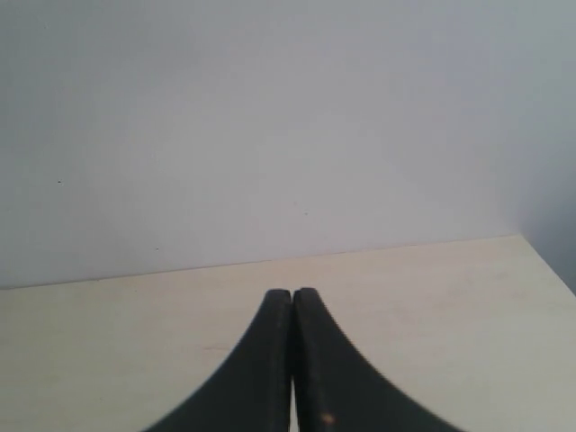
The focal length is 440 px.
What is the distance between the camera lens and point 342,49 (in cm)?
51.2

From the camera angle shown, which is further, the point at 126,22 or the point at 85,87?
the point at 85,87

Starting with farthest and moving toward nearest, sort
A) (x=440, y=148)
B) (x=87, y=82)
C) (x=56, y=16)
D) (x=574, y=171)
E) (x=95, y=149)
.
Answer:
(x=574, y=171) > (x=440, y=148) > (x=95, y=149) > (x=87, y=82) > (x=56, y=16)

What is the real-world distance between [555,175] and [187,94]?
1.749ft

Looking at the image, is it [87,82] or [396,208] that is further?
[396,208]

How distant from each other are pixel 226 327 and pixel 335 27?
389 millimetres

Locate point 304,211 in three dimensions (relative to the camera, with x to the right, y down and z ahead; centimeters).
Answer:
(2.6, 1.9, 63.9)

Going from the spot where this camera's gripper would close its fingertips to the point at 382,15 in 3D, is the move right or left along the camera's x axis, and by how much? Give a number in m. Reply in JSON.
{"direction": "right", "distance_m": 0.104}

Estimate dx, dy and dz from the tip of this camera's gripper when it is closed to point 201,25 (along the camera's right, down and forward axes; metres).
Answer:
(-0.094, -0.220, 0.361)

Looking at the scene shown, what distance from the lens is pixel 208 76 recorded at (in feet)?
1.68

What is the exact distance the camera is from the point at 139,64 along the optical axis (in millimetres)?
498

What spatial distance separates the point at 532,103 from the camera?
581 millimetres

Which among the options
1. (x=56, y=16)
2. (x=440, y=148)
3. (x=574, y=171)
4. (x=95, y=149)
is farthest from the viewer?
(x=574, y=171)

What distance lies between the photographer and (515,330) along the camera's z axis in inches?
21.98

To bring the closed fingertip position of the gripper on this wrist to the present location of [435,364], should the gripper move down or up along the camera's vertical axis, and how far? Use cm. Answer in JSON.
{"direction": "down", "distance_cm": 15.9}

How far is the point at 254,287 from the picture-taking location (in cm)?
63.6

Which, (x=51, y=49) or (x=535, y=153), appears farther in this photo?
(x=535, y=153)

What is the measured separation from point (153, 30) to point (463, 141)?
0.41m

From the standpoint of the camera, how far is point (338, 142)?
1.907ft

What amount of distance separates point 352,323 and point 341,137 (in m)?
0.24

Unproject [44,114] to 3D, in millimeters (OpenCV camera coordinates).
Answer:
(-280, -97, 518)

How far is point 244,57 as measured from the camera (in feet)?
1.66

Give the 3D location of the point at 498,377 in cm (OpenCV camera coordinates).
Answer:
(23.8, 20.1, 50.4)

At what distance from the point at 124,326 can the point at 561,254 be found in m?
0.70

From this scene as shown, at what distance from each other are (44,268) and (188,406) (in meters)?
0.67

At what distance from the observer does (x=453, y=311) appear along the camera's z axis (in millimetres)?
586

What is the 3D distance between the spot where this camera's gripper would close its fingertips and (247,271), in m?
0.55
